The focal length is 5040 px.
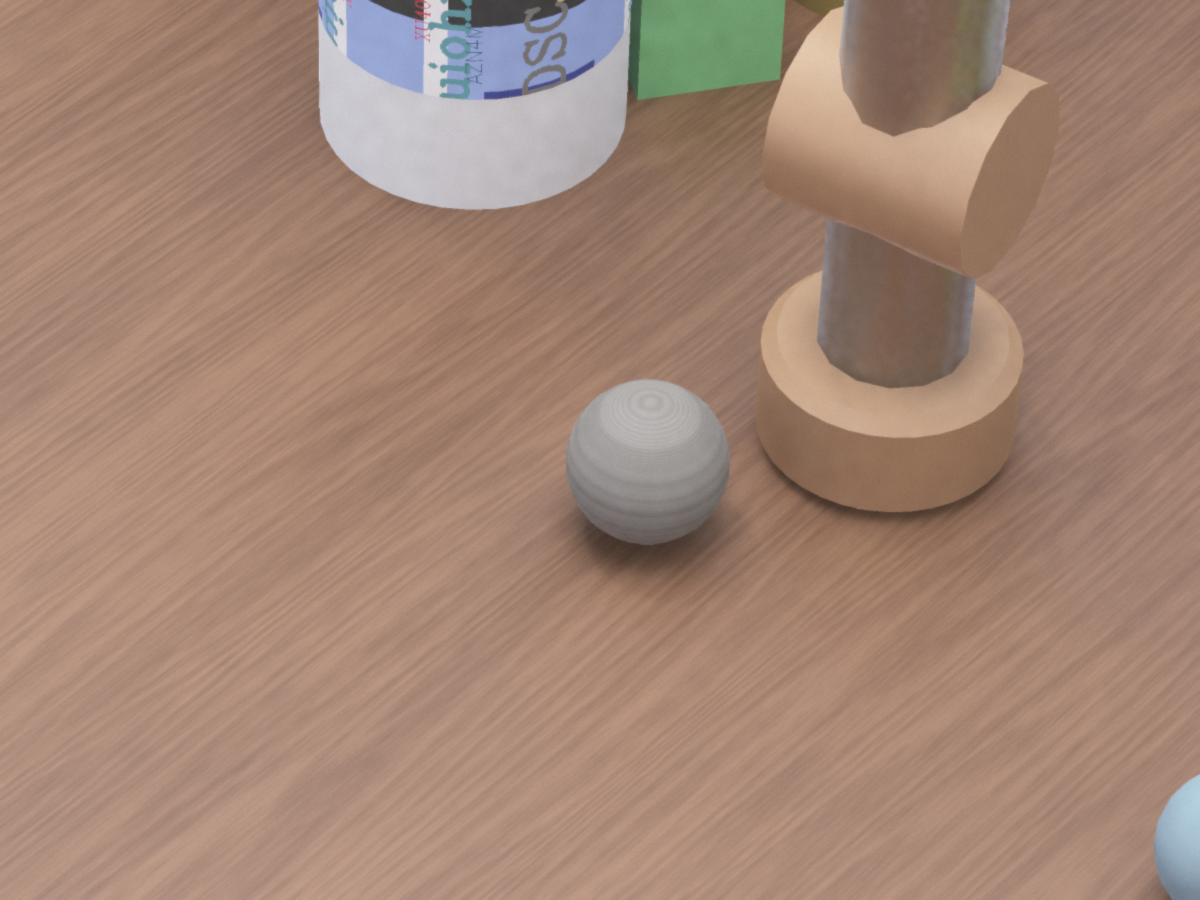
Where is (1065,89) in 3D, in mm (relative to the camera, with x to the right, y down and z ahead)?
(135, -104, 1459)

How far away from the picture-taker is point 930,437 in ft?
4.288

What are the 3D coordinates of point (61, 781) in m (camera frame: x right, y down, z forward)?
(-0.134, 0.082, 1.252)

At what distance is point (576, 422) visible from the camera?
51.48 inches

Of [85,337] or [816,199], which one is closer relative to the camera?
[816,199]

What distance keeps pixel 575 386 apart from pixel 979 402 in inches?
4.59

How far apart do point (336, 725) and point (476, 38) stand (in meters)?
0.210

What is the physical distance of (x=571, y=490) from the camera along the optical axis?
130.7cm

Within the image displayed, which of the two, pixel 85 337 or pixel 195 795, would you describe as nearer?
pixel 195 795

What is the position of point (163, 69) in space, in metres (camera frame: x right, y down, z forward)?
(-0.126, -0.110, 1.453)

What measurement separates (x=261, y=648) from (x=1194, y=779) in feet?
0.794

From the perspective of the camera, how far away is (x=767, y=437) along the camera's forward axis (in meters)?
1.336

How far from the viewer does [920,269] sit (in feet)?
4.217

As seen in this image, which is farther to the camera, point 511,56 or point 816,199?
point 511,56

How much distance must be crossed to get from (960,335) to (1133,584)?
7.9 cm

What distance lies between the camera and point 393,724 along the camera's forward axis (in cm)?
126.9

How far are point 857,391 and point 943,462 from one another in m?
0.029

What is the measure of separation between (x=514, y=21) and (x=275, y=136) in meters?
0.099

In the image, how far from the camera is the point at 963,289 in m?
1.299

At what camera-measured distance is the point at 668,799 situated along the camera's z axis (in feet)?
4.113

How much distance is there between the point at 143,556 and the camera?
1.310 metres
